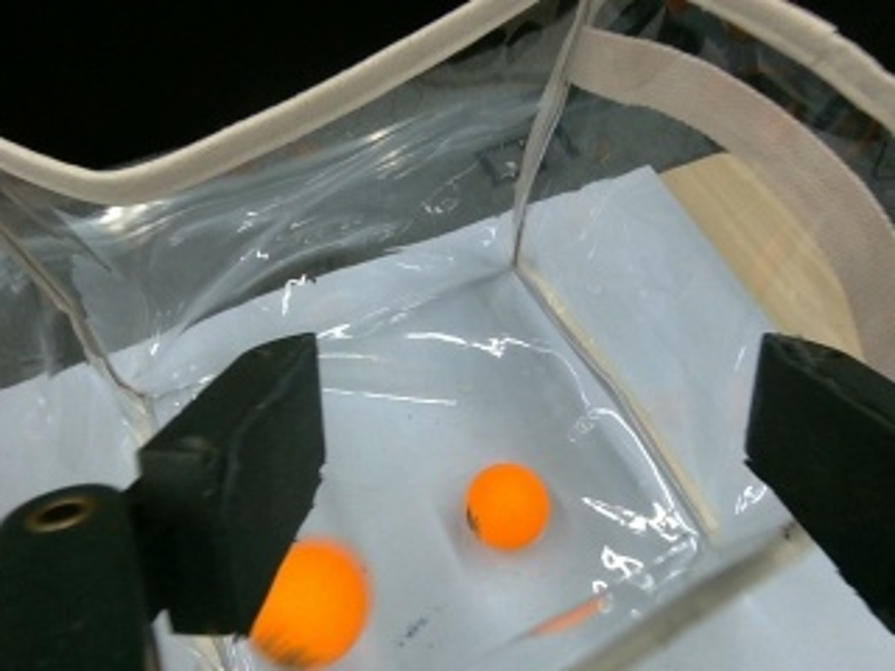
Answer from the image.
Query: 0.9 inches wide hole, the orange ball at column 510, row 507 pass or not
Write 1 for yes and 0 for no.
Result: 0
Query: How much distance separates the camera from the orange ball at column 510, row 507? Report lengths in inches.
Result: 11.3 inches
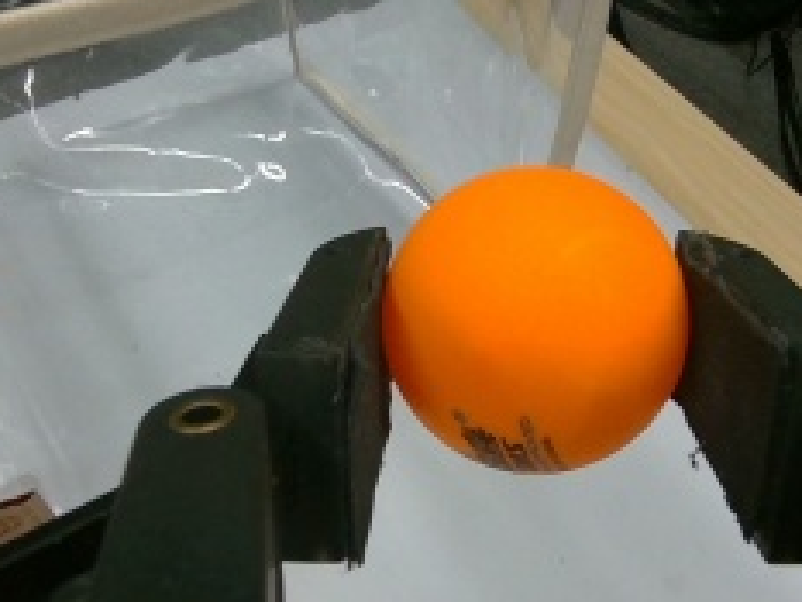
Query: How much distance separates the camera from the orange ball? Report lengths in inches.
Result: 2.8 inches
